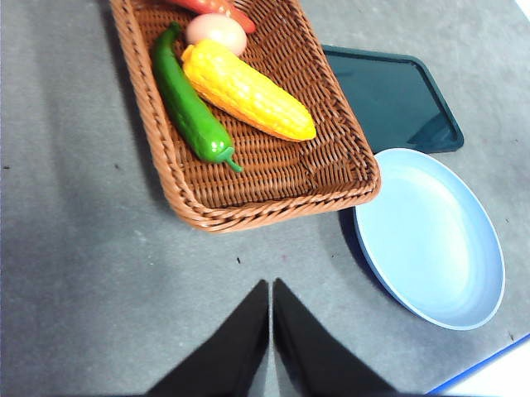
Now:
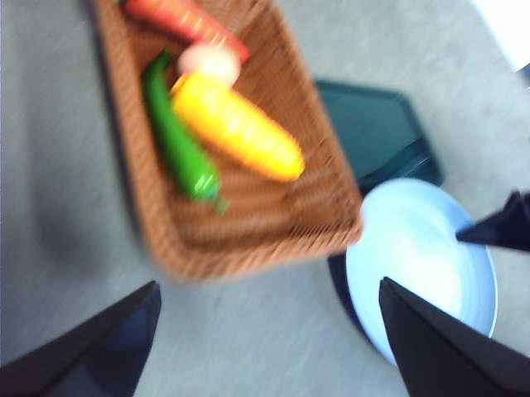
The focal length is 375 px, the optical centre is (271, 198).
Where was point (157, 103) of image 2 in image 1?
[168, 72]
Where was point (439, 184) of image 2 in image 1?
[456, 149]
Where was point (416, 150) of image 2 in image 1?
[433, 115]
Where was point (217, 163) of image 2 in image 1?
[230, 130]
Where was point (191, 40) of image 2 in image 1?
[199, 11]
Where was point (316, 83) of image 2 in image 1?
[326, 52]
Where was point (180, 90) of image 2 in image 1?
[190, 58]
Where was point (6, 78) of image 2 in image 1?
[22, 55]
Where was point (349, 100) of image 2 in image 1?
[360, 67]
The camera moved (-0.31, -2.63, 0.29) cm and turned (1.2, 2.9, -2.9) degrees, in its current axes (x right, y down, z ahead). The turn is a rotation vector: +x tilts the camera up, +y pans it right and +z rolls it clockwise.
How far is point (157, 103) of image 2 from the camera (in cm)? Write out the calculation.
In image 1: (168, 72)
Lens distortion: small
With the camera's turn undone = (168, 72) rotated by (-1.2, -2.9, 2.9) degrees = (155, 73)
Shift in y = 73 - 103 = -30 px
Pixels from centre = 73 - 198 = -125 px
Depth = (focal length * move down - pixels from centre * move ahead) / shift = (375 * (-2.63) - (-125) * 0.29) / (-30) = (-986.25 - (-36.25)) / (-30) = -950 / (-30) = 31.7 cm
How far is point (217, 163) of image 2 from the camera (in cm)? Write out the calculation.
In image 1: (230, 130)
Lens distortion: small
With the camera's turn undone = (230, 130) rotated by (-1.2, -2.9, 2.9) degrees = (214, 135)
Shift in y = 135 - 163 = -28 px
Pixels from centre = 135 - 198 = -63 px
Depth = (focal length * move down - pixels from centre * move ahead) / shift = (375 * (-2.63) - (-63) * 0.29) / (-28) = (-986.25 - (-18.27)) / (-28) = -967.98 / (-28) = 34.6 cm
